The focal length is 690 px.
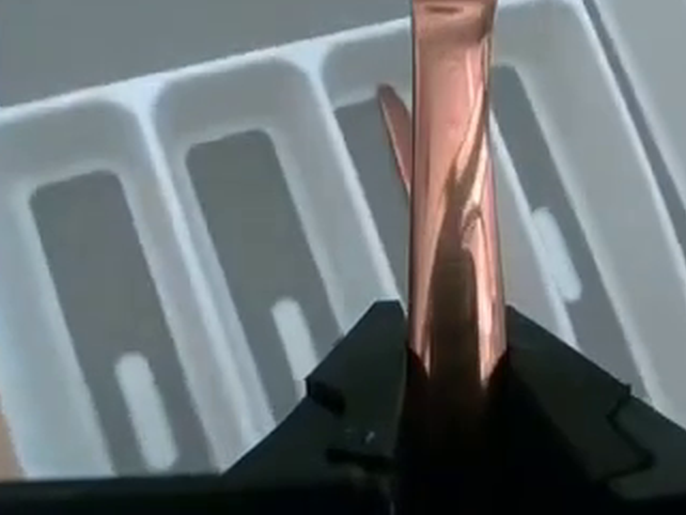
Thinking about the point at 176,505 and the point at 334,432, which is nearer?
the point at 176,505

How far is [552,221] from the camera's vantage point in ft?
0.90

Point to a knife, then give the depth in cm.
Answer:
(456,69), 9.1 cm

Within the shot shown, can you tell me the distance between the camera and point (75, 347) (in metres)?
0.25

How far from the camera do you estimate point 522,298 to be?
0.26 meters

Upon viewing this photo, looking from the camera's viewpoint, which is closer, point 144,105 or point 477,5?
point 477,5

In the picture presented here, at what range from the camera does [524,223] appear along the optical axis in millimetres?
270

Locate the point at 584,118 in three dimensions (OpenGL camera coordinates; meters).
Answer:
(0.101, 0.058, -0.282)

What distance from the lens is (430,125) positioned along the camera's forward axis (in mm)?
90

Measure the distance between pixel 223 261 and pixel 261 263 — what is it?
0.01 meters

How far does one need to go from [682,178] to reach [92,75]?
0.25m

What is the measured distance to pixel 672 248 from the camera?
27.7 cm

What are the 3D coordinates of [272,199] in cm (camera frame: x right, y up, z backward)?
(-2.7, 2.3, -27.3)

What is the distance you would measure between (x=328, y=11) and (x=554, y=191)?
12.0cm

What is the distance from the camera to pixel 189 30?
27.1 cm

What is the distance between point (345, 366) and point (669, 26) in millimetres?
277

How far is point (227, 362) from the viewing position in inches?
10.26

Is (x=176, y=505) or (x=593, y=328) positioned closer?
(x=176, y=505)
